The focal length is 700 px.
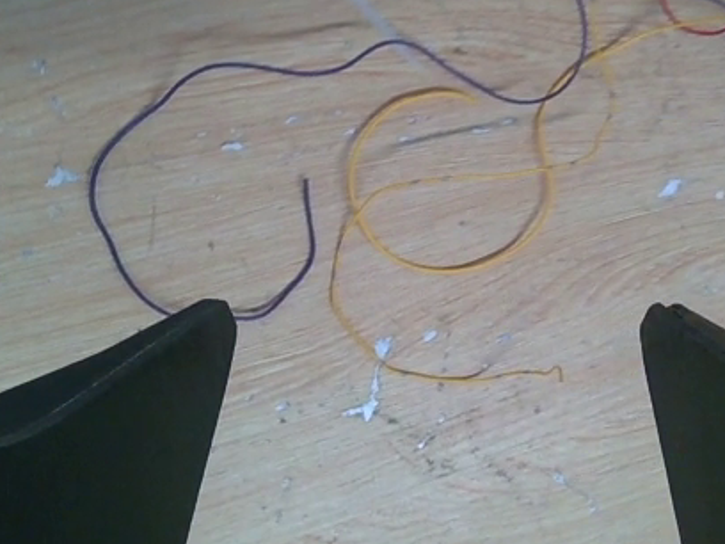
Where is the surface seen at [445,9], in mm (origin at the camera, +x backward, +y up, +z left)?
(-323, 124, -39)

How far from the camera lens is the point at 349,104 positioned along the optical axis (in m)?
0.313

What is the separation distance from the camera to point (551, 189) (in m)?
0.345

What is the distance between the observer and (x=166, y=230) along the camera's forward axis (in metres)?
0.296

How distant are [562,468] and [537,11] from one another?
23.5 cm

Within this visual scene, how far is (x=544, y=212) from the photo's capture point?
0.345 metres

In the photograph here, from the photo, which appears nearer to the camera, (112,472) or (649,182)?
(112,472)

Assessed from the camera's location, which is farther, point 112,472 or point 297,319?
point 297,319

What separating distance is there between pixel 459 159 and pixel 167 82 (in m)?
0.134

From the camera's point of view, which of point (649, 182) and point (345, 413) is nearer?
point (345, 413)

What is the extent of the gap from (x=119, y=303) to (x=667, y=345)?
228 mm

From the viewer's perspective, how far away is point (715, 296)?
1.244 feet

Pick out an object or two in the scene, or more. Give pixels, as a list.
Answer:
- dark strand [198,73]

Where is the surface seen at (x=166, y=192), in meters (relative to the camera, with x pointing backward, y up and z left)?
(-0.295, 0.033, 0.080)

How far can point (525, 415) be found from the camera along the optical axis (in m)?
0.350

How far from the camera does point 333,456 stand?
324mm

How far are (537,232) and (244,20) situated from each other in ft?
0.558

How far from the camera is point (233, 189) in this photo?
30.3cm
